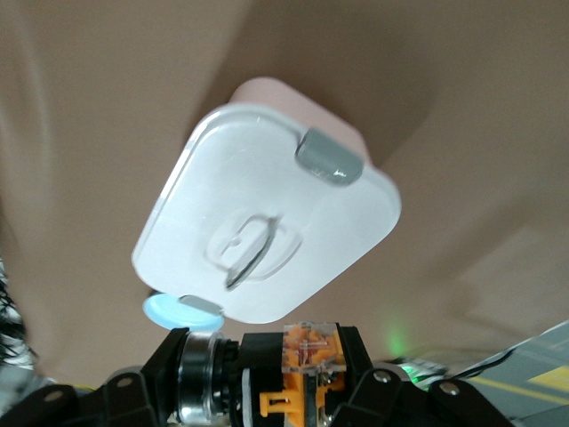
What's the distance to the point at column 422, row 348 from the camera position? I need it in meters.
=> 0.90 m
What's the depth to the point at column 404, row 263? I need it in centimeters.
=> 66 cm
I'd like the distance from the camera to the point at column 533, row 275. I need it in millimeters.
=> 664 mm
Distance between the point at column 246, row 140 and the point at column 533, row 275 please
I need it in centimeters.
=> 65 cm
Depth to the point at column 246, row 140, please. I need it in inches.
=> 12 in
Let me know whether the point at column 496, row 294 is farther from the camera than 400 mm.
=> yes
